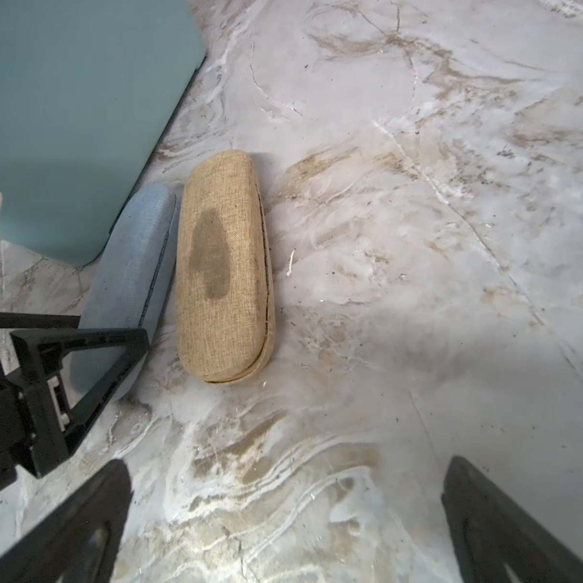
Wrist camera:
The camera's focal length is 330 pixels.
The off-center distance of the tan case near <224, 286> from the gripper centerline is 39mm to the left.
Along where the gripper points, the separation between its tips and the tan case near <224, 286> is 115mm.
